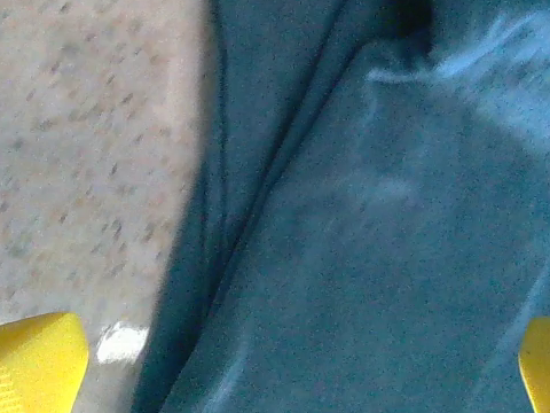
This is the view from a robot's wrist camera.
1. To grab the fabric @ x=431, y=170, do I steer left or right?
right
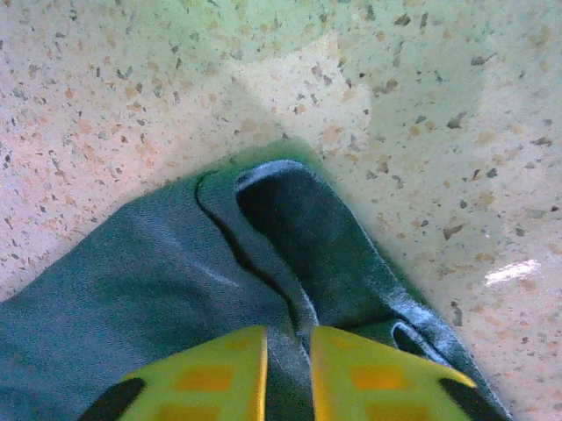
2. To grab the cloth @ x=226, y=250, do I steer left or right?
left
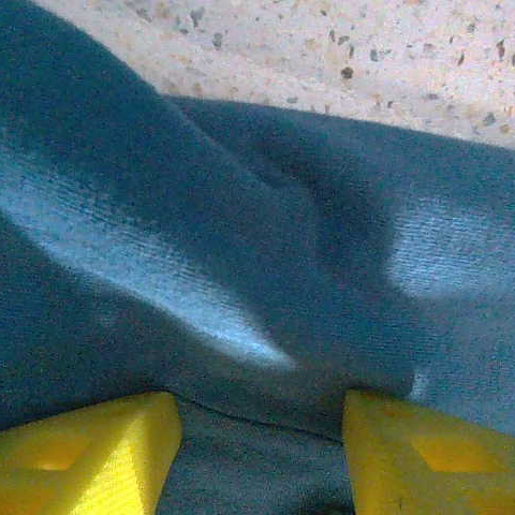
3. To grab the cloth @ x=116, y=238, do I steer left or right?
left
